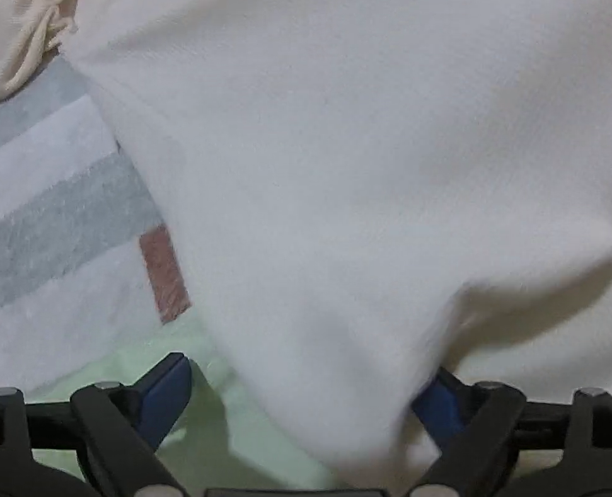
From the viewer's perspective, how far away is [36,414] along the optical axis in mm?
88

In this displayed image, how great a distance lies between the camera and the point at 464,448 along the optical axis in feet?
0.253

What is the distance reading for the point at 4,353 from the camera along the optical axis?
23.8 centimetres

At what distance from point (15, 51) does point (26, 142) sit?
0.338 feet

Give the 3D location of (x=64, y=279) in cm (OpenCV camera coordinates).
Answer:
(-13.9, 1.8, 24.8)

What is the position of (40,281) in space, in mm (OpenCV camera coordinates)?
(-159, 19, 252)

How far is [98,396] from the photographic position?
96 millimetres

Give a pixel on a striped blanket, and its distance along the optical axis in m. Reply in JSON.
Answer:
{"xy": [35, 215], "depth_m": 0.274}

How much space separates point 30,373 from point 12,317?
0.136 feet

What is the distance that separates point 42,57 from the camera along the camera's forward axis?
13.57 inches

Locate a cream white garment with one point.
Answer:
(383,114)

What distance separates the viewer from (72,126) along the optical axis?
0.299 m

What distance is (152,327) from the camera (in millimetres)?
225

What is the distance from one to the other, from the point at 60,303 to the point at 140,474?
207mm

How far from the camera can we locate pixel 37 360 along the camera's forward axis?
0.231 metres

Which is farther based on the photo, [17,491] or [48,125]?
[48,125]

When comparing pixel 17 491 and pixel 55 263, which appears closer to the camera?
pixel 17 491

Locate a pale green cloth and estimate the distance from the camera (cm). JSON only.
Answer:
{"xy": [238, 417], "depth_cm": 19.3}

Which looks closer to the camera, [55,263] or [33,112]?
[55,263]

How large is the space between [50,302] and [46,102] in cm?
17.4
